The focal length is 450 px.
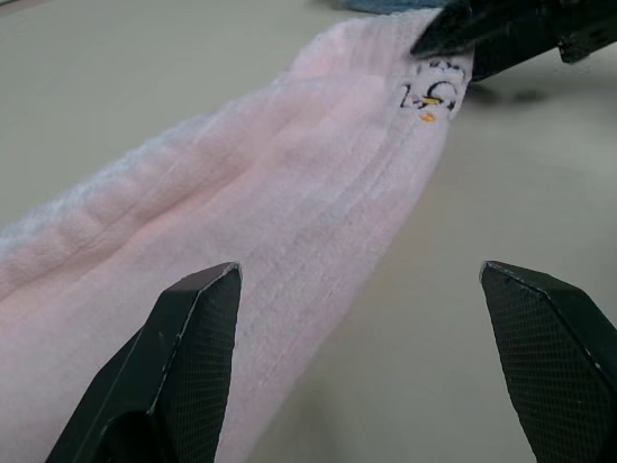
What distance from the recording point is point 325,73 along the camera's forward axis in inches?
10.25

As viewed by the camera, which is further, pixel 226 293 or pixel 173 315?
pixel 226 293

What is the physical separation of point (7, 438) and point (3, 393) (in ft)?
0.050

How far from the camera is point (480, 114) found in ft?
0.793

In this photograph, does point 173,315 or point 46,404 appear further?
point 46,404

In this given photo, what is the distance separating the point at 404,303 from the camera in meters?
0.156

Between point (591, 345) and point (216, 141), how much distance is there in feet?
0.538

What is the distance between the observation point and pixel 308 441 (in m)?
0.126

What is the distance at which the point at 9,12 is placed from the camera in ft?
1.367

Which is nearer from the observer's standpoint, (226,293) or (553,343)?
(553,343)

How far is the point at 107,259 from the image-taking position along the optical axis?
0.175 metres

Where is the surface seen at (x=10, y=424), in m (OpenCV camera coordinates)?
(-0.090, 0.058, 0.134)

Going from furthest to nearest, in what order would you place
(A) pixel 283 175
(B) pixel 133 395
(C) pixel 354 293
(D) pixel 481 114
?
(D) pixel 481 114, (A) pixel 283 175, (C) pixel 354 293, (B) pixel 133 395

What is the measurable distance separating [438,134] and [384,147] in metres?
0.029

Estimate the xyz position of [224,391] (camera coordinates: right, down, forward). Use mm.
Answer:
(-17, 32, 87)

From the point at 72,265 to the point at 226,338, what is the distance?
0.349 feet

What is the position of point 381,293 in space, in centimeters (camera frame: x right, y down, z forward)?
(2.6, 2.3, 15.9)

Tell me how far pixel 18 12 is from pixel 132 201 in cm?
36.2

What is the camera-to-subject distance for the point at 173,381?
2.50 inches

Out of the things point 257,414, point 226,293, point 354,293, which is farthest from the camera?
point 354,293

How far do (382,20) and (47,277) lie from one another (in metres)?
0.235

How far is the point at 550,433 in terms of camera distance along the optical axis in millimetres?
72

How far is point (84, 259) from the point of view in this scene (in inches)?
6.71
